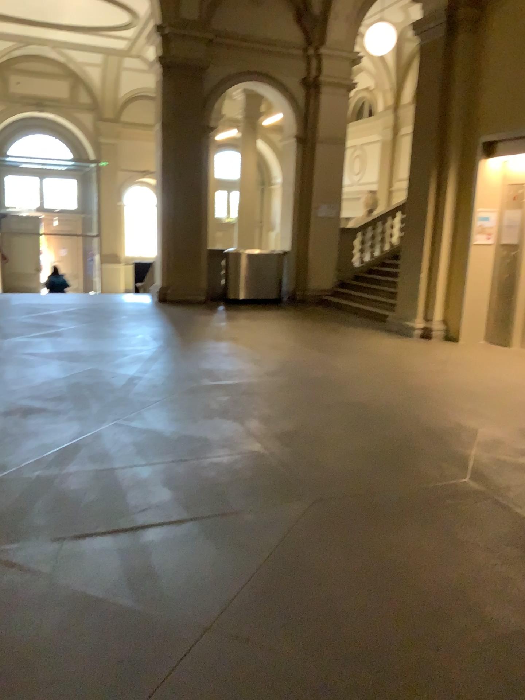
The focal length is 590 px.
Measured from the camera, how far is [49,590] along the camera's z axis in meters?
2.29

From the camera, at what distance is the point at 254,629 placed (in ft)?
6.93

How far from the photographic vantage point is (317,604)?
7.45 feet

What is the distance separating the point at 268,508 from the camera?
303 centimetres

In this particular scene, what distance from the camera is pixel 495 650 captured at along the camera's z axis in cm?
206

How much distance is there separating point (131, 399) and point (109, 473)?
1.43 metres

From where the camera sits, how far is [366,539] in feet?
9.10

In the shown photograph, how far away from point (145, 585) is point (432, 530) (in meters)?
1.41

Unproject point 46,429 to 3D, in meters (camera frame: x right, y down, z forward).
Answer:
(-1.50, 0.56, 4.05)

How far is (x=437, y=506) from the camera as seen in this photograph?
10.3 ft

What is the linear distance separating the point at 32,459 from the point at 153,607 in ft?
5.48

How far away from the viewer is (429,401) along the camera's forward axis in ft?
16.3

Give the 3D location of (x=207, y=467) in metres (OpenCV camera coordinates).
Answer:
(-0.34, 0.72, 3.52)

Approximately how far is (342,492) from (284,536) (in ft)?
1.99

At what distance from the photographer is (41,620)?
2.12 m

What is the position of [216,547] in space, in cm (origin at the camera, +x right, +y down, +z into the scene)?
(-22, 90, 265)
